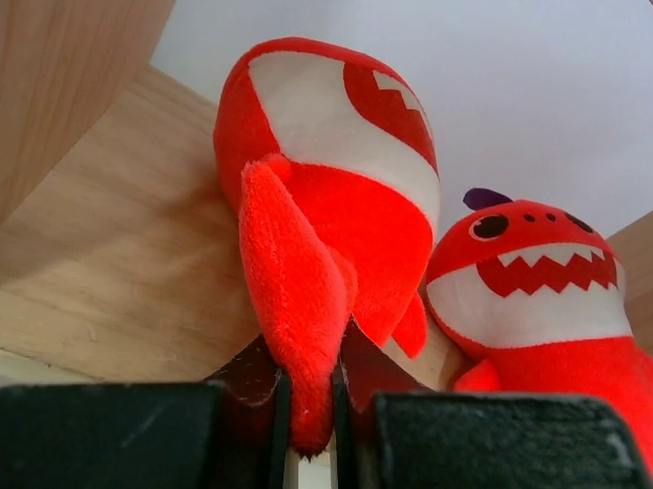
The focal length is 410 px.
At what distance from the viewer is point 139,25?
0.182 meters

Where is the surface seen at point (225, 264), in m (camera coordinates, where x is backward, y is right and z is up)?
(-0.191, -0.047, -0.010)

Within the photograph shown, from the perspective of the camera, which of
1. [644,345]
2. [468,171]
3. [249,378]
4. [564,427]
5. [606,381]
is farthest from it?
[468,171]

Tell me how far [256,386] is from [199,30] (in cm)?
36.7

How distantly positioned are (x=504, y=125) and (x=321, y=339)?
0.413 meters

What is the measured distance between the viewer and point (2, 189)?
125 mm

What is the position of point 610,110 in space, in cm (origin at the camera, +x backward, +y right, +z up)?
(-39.3, 27.4, 12.9)

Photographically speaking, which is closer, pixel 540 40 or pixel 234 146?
pixel 234 146

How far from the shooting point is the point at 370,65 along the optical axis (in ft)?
0.551

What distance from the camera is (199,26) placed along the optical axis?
35.4 cm

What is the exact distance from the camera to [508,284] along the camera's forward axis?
8.97 inches

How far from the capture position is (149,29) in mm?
208

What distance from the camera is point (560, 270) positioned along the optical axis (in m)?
0.221

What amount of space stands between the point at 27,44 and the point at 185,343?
4.12 inches

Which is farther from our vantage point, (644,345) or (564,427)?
(644,345)

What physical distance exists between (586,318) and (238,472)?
22.3 cm

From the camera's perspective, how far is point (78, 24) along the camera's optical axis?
11.5 cm

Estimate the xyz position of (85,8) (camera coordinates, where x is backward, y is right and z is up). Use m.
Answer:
(-0.116, -0.068, 0.067)

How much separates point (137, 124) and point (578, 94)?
397 millimetres

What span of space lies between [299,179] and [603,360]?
0.179 meters

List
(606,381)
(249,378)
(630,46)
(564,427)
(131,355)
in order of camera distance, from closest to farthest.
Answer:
(564,427) → (249,378) → (131,355) → (606,381) → (630,46)

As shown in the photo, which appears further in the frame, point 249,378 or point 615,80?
point 615,80

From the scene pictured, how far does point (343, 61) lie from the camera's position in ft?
0.548
